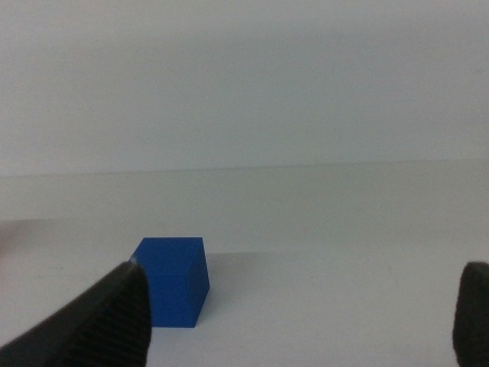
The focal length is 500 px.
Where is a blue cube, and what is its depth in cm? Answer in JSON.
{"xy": [170, 281], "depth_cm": 37.3}
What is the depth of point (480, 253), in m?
0.45
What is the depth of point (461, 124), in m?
0.62
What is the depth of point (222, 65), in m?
0.61
